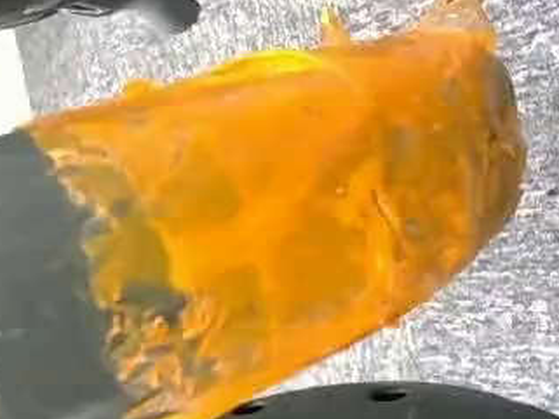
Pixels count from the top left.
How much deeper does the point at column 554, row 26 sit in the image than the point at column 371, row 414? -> 417mm, approximately.
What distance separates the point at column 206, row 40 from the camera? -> Roughly 864mm.
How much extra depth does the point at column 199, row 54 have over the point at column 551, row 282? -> Approximately 263mm.
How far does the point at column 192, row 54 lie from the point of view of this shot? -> The depth is 890mm.
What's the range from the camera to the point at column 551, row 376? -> Roughly 635mm from the viewpoint.
